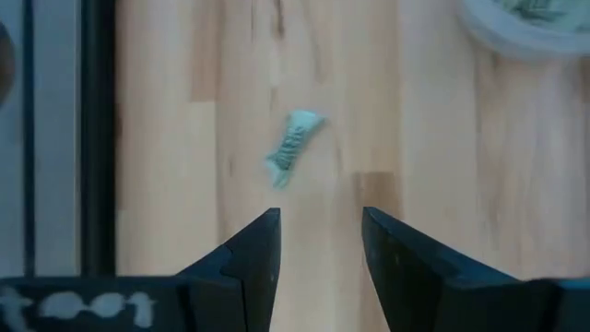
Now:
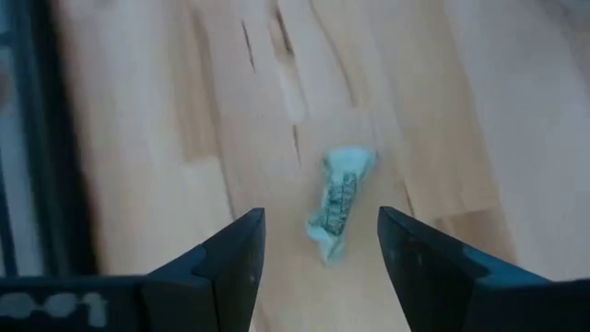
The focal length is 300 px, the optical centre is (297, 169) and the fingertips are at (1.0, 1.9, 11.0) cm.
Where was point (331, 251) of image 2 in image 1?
[278, 180]
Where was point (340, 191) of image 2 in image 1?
[292, 137]
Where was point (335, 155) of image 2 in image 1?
[295, 113]
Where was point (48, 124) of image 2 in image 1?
[99, 62]
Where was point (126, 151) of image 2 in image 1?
[150, 89]
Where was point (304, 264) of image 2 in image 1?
[257, 185]
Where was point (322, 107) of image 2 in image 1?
[295, 78]
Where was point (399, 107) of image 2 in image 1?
[348, 88]
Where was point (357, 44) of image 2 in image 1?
[330, 36]
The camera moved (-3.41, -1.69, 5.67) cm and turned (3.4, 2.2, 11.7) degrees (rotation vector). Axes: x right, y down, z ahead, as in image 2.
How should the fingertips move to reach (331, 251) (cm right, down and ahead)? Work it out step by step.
Match in image 1: (278, 180)
Lens distortion: small
With the camera's turn undone = (278, 180) rotated by (-3.4, -2.2, -11.7) degrees = (271, 203)
Disparity in x = 271 - 331 = -60 px
Pixels from centre = 271 - 297 = -26 px
Depth = (focal length * move right - pixels from centre * move ahead) / disparity = (300 * (-3.41) - (-26) * 5.67) / (-60) = (-1023 - (-147.42)) / (-60) = -875.58 / (-60) = 14.6 cm
Right of the camera = (x - centre x) * depth / focal length = (331 - 297) * 14.6 / 300 = 1.7 cm
Down from the camera = (y - centre y) * depth / focal length = (251 - 169) * 14.6 / 300 = 4.0 cm
From the fingertips = (right, down, depth) - fingertips = (1.7, 4.0, 14.6) - (1.0, 1.9, 11.0) = (0.7, 2.1, 3.6) cm
Would closing now pinch that exact spot? no
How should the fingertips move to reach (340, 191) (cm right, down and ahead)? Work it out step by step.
Match in image 1: (292, 137)
Lens distortion: small
With the camera's turn undone = (292, 137) rotated by (-3.4, -2.2, -11.7) degrees = (276, 158)
Disparity in x = 276 - 340 = -64 px
Pixels from centre = 276 - 297 = -21 px
Depth = (focal length * move right - pixels from centre * move ahead) / disparity = (300 * (-3.41) - (-21) * 5.67) / (-64) = (-1023 - (-119.07)) / (-64) = -903.93 / (-64) = 14.1 cm
Right of the camera = (x - centre x) * depth / focal length = (340 - 297) * 14.1 / 300 = 2.0 cm
Down from the camera = (y - centre y) * depth / focal length = (191 - 169) * 14.1 / 300 = 1.0 cm
From the fingertips = (right, down, depth) - fingertips = (2.0, 1.0, 14.1) - (1.0, 1.9, 11.0) = (1.0, -0.9, 3.1) cm
Would closing now pinch that exact spot? no
